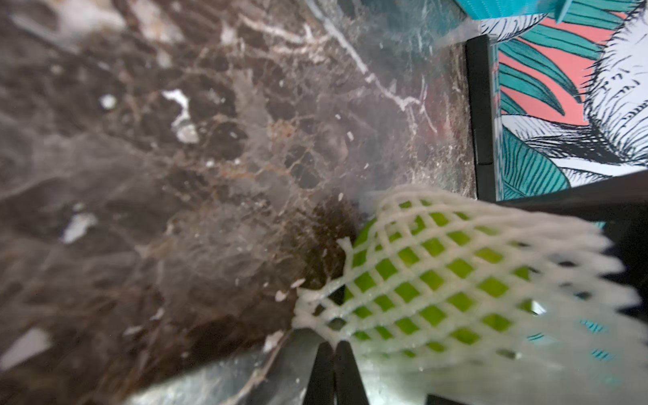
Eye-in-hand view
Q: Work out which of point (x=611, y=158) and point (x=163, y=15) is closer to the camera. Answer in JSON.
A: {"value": "point (x=163, y=15)"}
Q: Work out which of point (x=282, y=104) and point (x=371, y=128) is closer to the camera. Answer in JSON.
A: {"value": "point (x=282, y=104)"}
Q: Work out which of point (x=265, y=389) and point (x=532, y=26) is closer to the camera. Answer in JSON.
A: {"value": "point (x=265, y=389)"}
